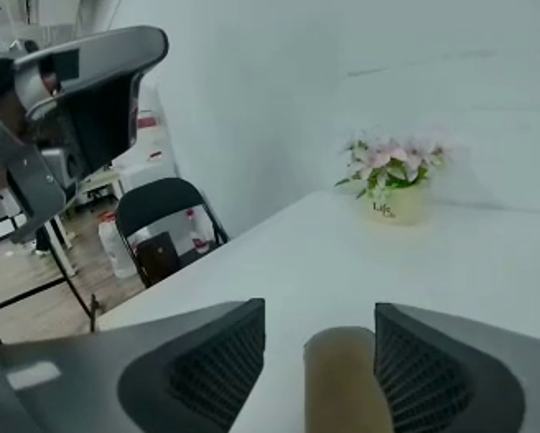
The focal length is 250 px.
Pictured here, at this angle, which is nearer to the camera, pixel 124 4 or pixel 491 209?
pixel 491 209

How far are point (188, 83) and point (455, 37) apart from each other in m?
1.032

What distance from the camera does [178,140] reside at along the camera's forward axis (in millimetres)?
1293

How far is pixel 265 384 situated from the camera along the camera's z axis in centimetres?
23.3

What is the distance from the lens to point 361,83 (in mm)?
486

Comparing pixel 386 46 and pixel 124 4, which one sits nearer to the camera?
pixel 386 46

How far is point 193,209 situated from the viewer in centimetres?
121.2

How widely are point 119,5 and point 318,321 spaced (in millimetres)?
2303

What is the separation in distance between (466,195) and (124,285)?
212.8 centimetres

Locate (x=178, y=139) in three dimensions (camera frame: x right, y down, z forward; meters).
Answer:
(-0.496, -0.398, 1.284)

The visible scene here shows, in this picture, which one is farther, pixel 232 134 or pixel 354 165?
pixel 232 134

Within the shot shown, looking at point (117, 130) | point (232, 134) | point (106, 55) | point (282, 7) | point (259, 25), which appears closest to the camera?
point (106, 55)

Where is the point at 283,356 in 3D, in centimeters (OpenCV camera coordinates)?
(1.1, 15.3, 25.9)

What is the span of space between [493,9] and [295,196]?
70.6 centimetres

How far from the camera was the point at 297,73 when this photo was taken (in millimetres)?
598

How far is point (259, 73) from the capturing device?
0.695 meters

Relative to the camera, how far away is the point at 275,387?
0.746ft

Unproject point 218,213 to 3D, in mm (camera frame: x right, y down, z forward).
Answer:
(-261, -14, 1270)

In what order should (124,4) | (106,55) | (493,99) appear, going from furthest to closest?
(124,4), (493,99), (106,55)

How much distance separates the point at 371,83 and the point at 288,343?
522mm

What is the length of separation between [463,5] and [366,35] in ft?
0.697

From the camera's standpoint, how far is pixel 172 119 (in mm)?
1260

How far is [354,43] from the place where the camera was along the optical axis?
1.485ft
